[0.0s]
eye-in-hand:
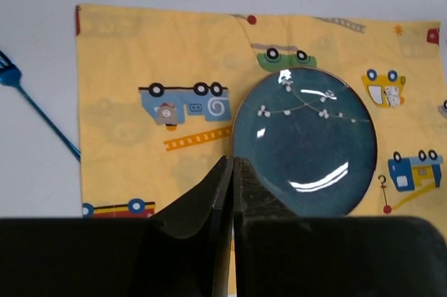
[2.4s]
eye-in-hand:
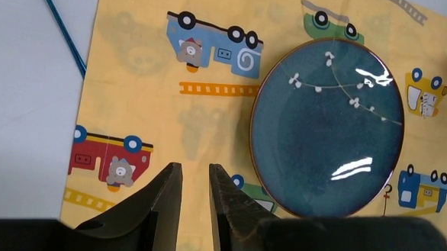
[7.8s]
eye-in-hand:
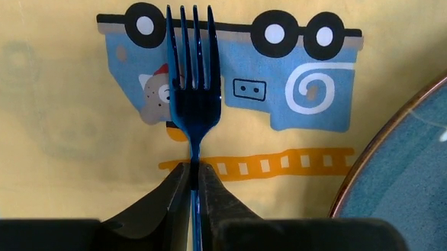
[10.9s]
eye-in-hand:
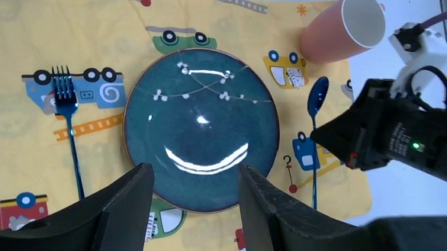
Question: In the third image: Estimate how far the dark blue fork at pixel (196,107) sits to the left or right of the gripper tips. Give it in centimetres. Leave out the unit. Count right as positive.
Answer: 0.2

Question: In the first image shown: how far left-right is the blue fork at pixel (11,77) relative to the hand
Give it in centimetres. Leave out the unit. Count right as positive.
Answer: -25.2

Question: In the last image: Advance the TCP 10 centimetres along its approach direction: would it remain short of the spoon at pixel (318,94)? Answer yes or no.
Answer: Yes.

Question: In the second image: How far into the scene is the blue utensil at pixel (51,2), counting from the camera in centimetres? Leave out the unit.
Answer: 27.6

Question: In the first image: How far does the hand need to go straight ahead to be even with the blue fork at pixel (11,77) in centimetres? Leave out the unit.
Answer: 18.7

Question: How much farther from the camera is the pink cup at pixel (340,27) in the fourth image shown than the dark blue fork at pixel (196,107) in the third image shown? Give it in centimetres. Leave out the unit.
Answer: 25.6

